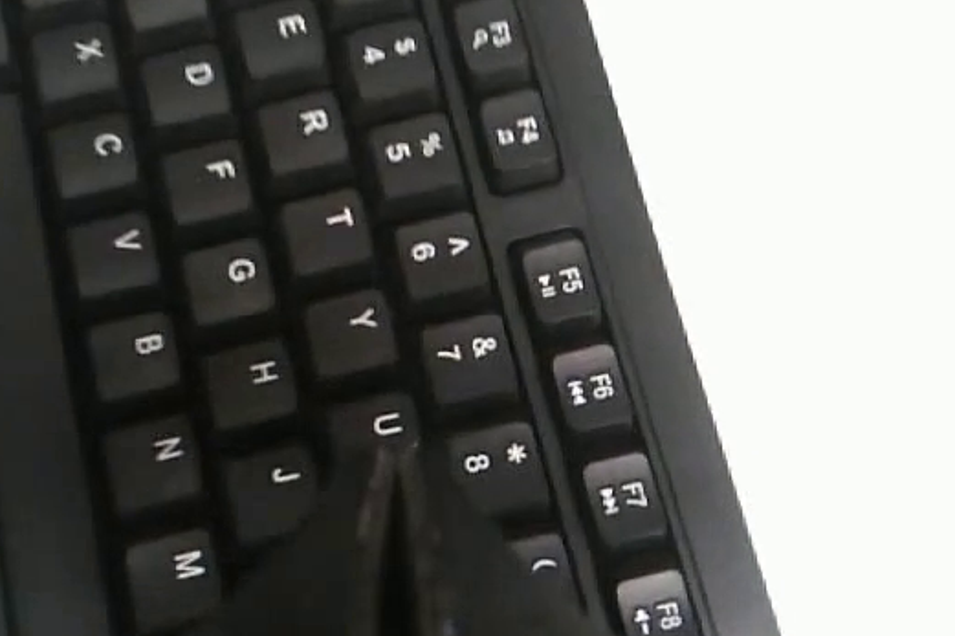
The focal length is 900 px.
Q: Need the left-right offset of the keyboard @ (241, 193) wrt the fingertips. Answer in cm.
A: left 2.6 cm
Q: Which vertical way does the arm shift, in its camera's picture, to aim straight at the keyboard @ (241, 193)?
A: up
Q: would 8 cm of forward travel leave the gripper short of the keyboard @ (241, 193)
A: no
